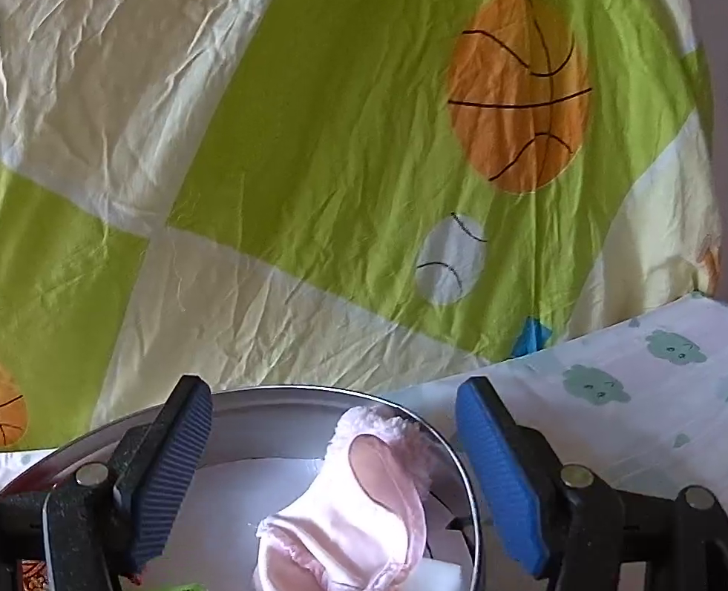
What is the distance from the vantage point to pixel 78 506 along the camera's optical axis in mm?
60

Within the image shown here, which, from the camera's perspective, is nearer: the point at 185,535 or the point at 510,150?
the point at 185,535

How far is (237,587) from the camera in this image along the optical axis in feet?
0.648

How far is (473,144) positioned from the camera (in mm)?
327

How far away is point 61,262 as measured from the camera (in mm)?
284

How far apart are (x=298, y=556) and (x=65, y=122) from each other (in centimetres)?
30.6

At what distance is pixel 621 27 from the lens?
0.299 m

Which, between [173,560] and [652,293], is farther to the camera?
[652,293]

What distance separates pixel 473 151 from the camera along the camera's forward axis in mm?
329

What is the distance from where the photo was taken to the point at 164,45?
10.02 inches

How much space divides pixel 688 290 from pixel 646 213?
0.116 metres

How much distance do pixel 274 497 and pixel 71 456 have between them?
0.136 metres

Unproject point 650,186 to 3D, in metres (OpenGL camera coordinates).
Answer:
(0.261, 0.093, -0.345)

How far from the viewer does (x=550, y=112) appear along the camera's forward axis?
0.326 m

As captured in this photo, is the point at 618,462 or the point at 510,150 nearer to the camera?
the point at 618,462

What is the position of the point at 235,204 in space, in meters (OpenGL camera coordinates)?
(-0.092, 0.065, -0.314)

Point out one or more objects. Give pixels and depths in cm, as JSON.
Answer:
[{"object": "pink cloth", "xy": [348, 540], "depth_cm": 18.1}]

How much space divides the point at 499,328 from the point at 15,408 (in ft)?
1.460
